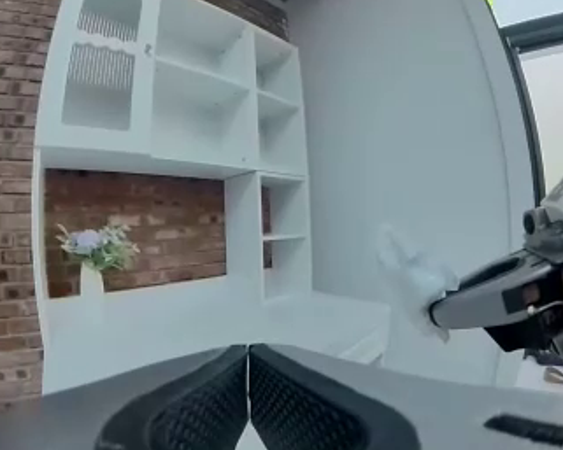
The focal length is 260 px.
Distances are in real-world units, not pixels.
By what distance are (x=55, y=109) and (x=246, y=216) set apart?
28.90 inches

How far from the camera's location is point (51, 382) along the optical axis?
1.193 feet

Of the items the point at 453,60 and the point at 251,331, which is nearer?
the point at 251,331

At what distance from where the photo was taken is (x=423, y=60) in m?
1.088

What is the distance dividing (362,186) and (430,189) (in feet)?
1.107

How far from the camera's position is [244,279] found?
1.055m

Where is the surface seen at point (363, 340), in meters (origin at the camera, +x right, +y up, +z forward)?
(0.269, -0.369, 0.812)

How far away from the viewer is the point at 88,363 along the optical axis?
46.5 cm

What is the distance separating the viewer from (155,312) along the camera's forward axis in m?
0.850

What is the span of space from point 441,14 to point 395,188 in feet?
2.916

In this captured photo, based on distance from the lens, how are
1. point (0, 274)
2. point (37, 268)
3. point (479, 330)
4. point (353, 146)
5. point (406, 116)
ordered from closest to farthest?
point (37, 268) < point (0, 274) < point (479, 330) < point (406, 116) < point (353, 146)

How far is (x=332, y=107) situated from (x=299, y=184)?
0.583 m

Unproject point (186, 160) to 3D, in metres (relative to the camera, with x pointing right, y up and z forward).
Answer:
(-0.293, 0.204, 0.777)

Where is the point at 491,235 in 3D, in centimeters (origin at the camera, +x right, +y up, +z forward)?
(85.8, -4.7, 96.0)

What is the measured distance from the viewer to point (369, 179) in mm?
1320

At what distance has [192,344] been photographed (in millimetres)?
636

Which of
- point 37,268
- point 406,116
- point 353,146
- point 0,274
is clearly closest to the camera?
point 37,268

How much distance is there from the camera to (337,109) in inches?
56.03

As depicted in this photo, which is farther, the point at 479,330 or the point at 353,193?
the point at 353,193

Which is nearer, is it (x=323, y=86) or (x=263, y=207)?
(x=263, y=207)

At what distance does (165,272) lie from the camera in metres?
1.022

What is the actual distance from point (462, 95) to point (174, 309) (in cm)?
147.4

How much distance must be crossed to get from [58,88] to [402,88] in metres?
1.379
